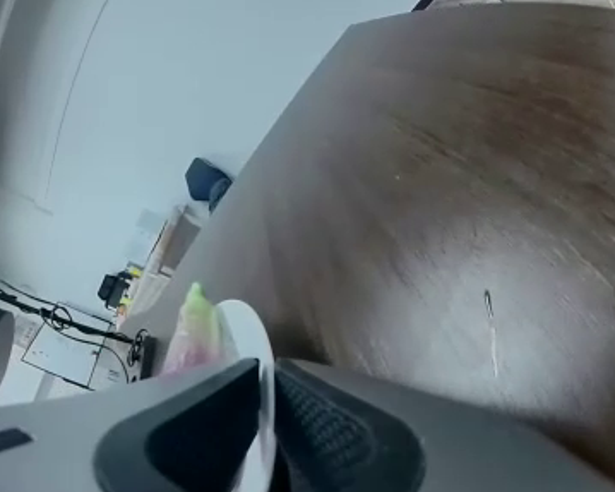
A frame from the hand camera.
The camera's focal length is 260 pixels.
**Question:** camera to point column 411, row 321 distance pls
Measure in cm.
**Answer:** Point column 411, row 321 sits about 9.7 centimeters away.

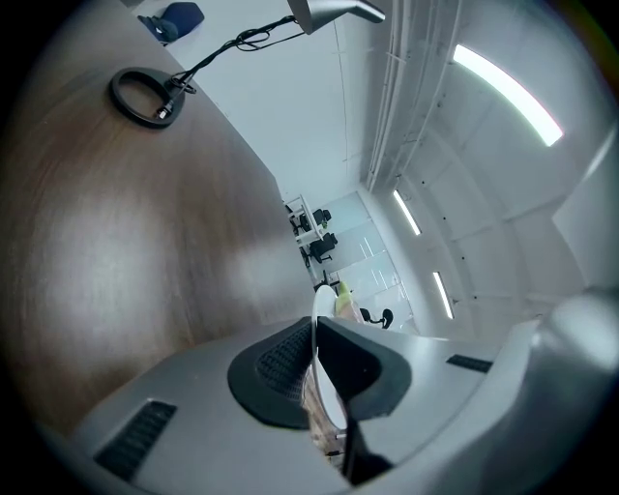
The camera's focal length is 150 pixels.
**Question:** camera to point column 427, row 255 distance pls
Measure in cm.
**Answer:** Point column 427, row 255 sits about 375.6 centimeters away.

